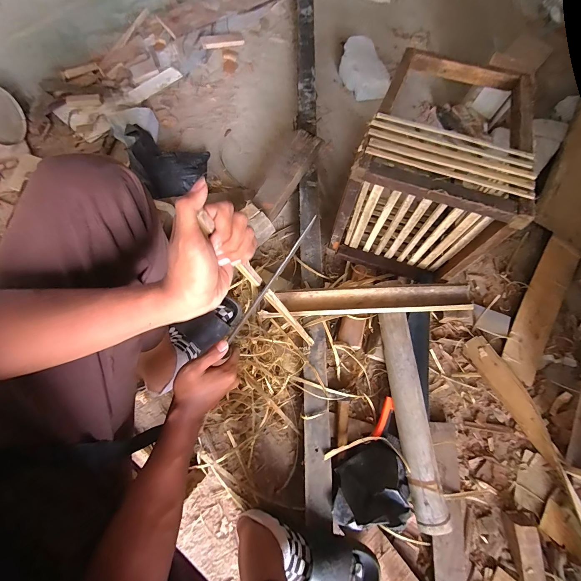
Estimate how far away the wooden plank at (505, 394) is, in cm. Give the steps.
Endpoints: (467, 341), (560, 464)
Actual size ~ 37.0 cm
Size in pixels = sqrt((560 - 467)**2 + (464 - 341)**2) = 154 px
Focal length ~ 290 px
Distance = focal length * actual size / size in pixels = 290 * 37.0 / 154 = 69.7 cm
